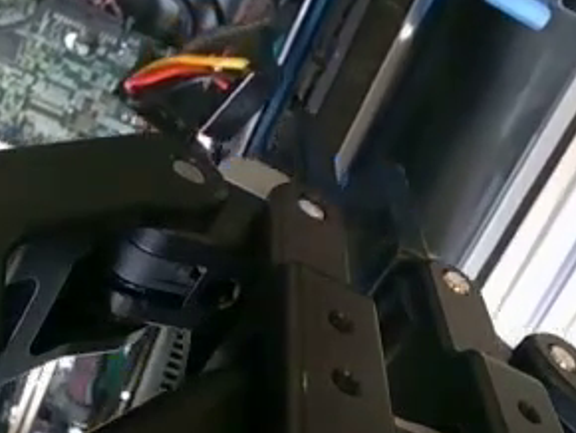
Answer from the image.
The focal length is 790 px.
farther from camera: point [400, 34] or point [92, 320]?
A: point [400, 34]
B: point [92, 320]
A

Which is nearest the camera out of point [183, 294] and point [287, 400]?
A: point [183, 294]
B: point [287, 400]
B

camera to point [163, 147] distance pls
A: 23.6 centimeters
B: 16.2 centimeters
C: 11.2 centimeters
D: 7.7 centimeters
C

